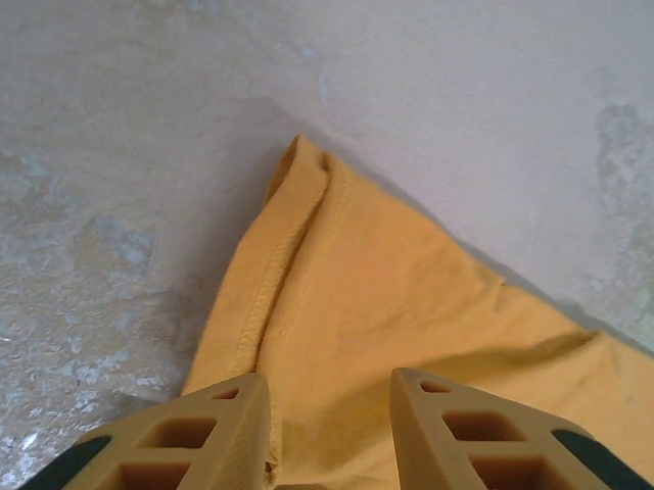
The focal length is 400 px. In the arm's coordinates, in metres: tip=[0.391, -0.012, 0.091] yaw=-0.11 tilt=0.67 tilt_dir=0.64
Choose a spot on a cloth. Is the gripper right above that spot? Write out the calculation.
Cloth: at (345, 288)
Where the gripper would land: (248, 336)
Offset right in the image ~ 0.047 m
Offset up in the image ~ 0.013 m
Image right, in the arm's axes = (cos(yaw), sin(yaw)) = (cos(-0.11), sin(-0.11)) = (0.994, -0.110)
Image up, in the arm's axes = (-sin(yaw), cos(yaw)) = (0.110, 0.994)
Move = offset right * image right + offset up * image up = 0.047 * (0.994, -0.110) + 0.013 * (0.110, 0.994) = (0.048, 0.008) m
New position = tip + move = (0.391, -0.012) + (0.048, 0.008) = (0.439, -0.004) m
Distance to move = sqrt(0.048**2 + 0.008**2) = 0.049 m
Lined up (within 0.02 m)? 0.049 >= 0.02, so no
